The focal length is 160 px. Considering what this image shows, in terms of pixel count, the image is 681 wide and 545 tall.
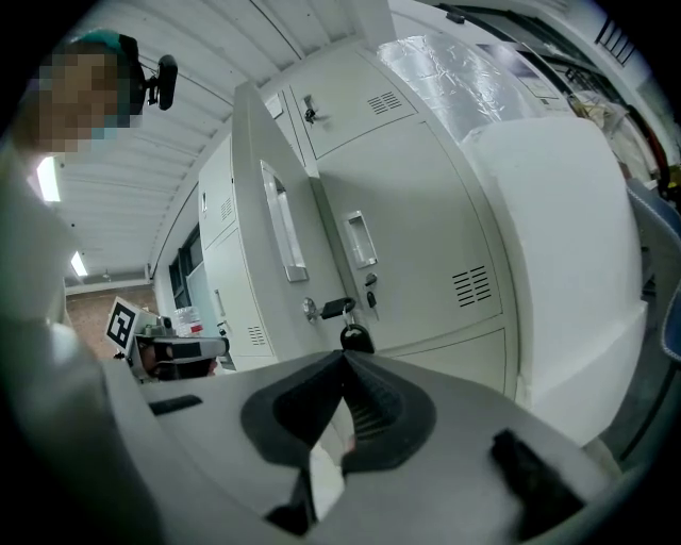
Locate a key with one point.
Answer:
(339, 309)

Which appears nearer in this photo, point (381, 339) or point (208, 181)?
point (381, 339)

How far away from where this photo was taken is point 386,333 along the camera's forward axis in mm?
297

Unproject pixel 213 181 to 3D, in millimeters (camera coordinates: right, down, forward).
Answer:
(-551, -381, 523)

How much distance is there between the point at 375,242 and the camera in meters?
0.296

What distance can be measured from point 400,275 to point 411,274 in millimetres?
19

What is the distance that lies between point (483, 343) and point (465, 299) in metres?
0.100

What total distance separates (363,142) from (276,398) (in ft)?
1.359

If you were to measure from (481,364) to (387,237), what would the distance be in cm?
31.9

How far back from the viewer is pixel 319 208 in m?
0.347

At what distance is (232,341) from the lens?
0.523 m

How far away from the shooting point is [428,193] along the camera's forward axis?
0.842ft

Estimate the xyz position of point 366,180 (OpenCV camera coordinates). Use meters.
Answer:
(0.047, -0.181, 0.295)

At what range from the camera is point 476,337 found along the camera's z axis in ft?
0.782

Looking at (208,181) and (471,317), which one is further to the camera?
(208,181)

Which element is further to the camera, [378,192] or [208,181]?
[208,181]

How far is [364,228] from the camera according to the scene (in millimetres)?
301

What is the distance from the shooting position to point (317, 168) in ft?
1.115
